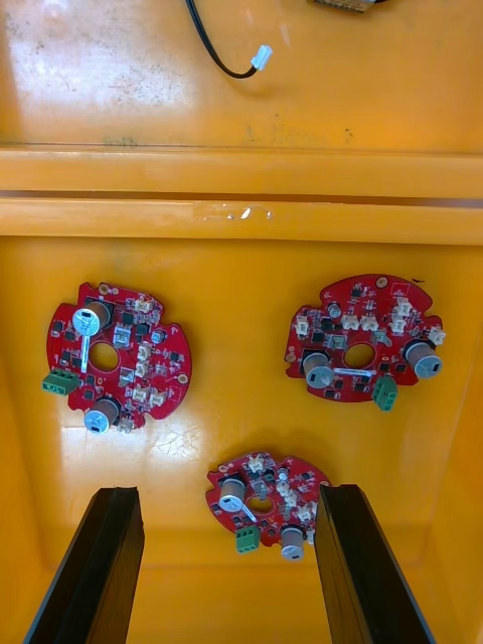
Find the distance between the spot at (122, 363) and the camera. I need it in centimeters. 24.0 centimeters
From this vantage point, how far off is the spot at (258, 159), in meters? 0.151 meters
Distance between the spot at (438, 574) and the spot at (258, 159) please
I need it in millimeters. 328 millimeters
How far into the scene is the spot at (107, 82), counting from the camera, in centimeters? 19.7 centimeters
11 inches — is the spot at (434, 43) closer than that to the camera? yes
